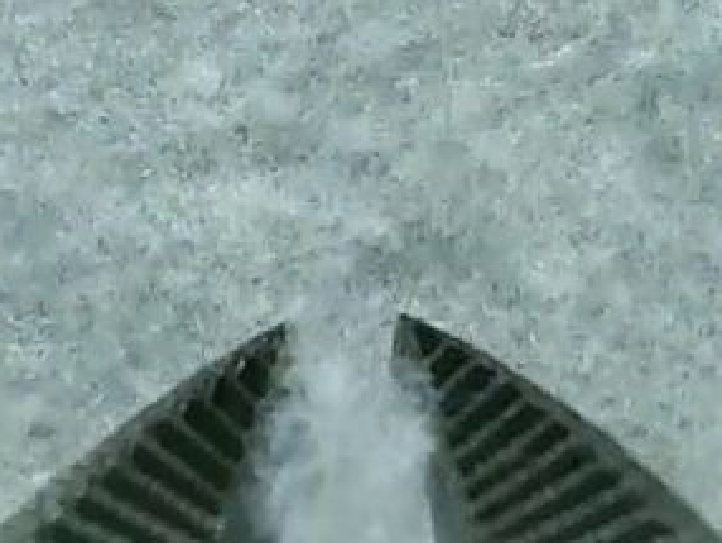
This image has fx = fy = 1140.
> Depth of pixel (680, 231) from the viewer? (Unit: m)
0.176 meters
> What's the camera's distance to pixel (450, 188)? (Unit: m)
0.179 meters
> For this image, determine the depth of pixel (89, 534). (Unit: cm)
10.0 centimeters
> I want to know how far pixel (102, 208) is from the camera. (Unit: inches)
7.1 inches
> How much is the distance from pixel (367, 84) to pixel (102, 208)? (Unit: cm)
4.7 centimeters
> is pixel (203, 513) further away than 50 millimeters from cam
yes
